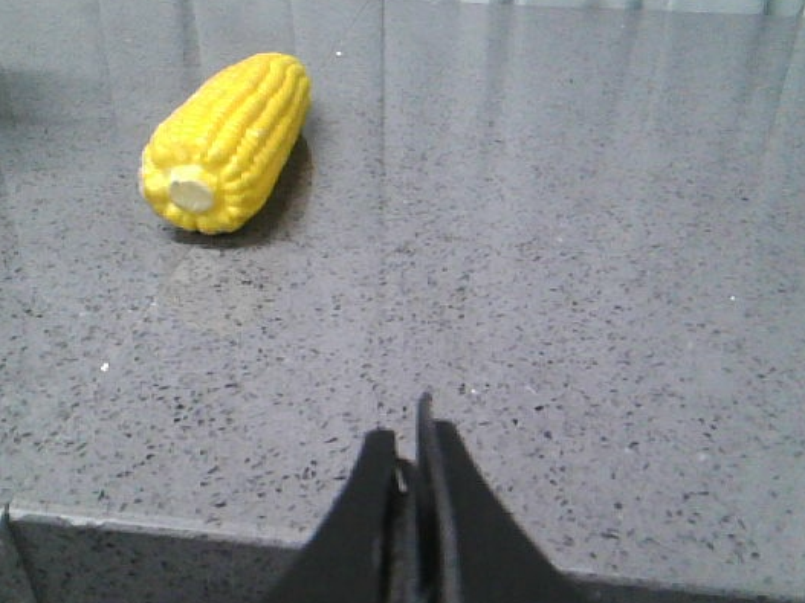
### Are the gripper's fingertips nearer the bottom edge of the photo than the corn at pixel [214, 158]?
Yes.

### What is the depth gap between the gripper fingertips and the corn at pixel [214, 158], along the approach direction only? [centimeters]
The approach-axis offset between the TCP and the corn at pixel [214, 158] is 18.4 centimeters.

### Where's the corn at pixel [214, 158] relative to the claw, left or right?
Horizontally, the corn at pixel [214, 158] is offset from the gripper to the left.

